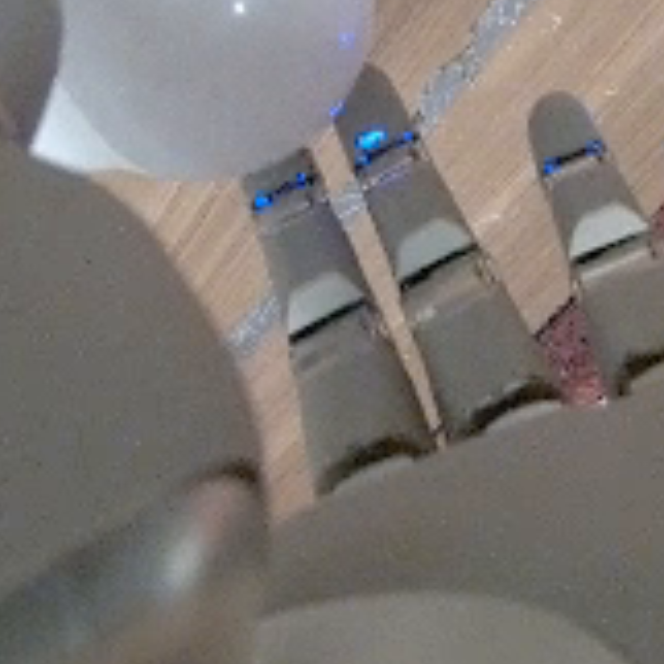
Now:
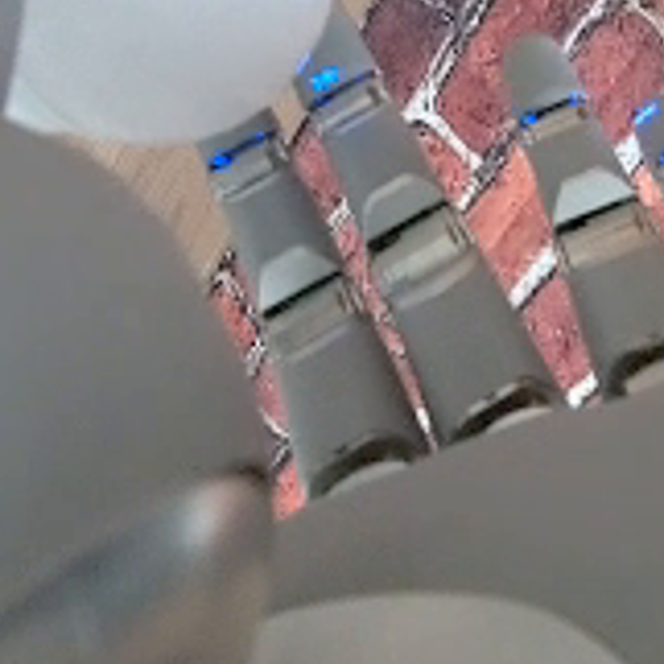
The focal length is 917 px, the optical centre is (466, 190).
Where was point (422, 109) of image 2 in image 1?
hidden
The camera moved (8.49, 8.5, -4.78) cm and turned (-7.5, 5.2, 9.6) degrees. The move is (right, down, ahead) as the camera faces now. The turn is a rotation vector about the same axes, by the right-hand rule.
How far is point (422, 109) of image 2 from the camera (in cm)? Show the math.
Same point in image 1: hidden, so can't triangulate
Estimated depth ≈ 62.2 cm
